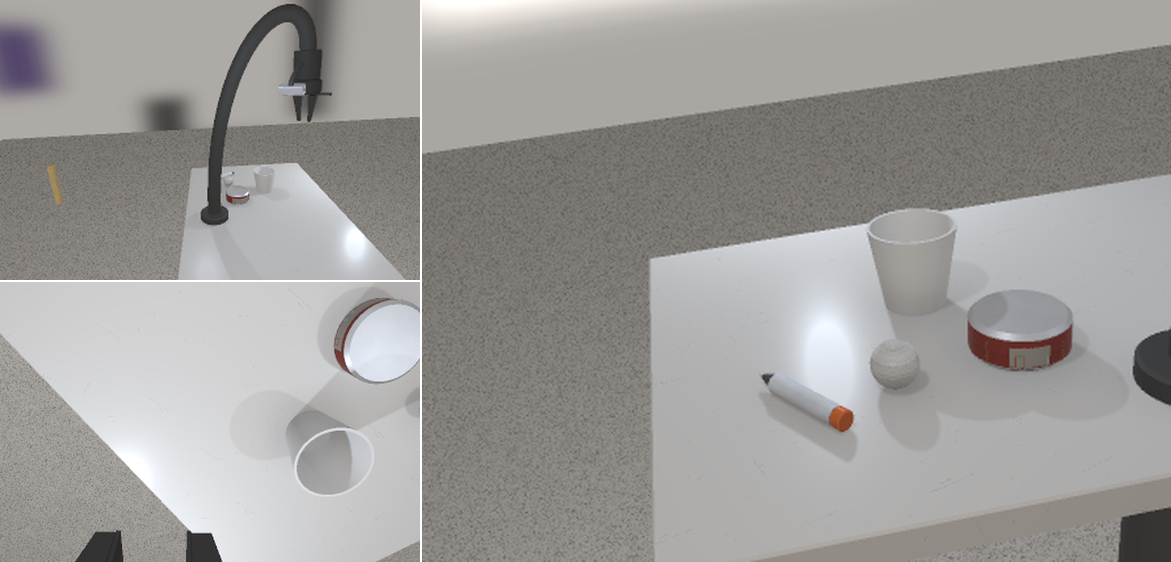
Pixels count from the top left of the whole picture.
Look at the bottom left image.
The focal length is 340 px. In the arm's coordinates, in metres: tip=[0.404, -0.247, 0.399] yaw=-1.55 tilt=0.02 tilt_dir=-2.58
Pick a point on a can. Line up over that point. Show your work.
Can: at (381, 339)
Spot straight below the gripper: (175, 351)
Offset right in the image ≈ 0.208 m
Offset up in the image ≈ 0.019 m
Image right, in the arm's axes = (cos(yaw), sin(yaw)) = (cos(-1.55), sin(-1.55)) = (0.021, -1.000)
Image up, in the arm's axes = (-sin(yaw), cos(yaw)) = (1.000, 0.021)
Move = offset right × image right + offset up × image up = 0.208 × (0.021, -1.000) + 0.019 × (1.000, 0.021) = (0.023, -0.208) m
Target = tip + move = (0.404, -0.247) + (0.023, -0.208) = (0.427, -0.455) m
Distance to move = √(0.023² + (-0.208)²) = 0.209 m
Lined up to begin with (within 0.02 m)? 0.209 ≥ 0.02, so no
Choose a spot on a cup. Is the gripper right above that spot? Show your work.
Cup: at (328, 454)
Spot straight below the gripper: (175, 351)
Offset right in the image ≈ 0.185 m
Offset up in the image ≈ -0.120 m
Image right, in the arm's axes = (cos(yaw), sin(yaw)) = (cos(-1.55), sin(-1.55)) = (0.021, -1.000)
Image up, in the arm's axes = (-sin(yaw), cos(yaw)) = (1.000, 0.021)
Move = offset right × image right + offset up × image up = 0.185 × (0.021, -1.000) + (-0.120) × (1.000, 0.021) = (-0.116, -0.188) m
Target = tip + move = (0.404, -0.247) + (-0.116, -0.188) = (0.288, -0.435) m
Distance to move = √((-0.116)² + (-0.188)²) = 0.221 m
Lined up (within 0.02 m)? 0.221 ≥ 0.02, so no
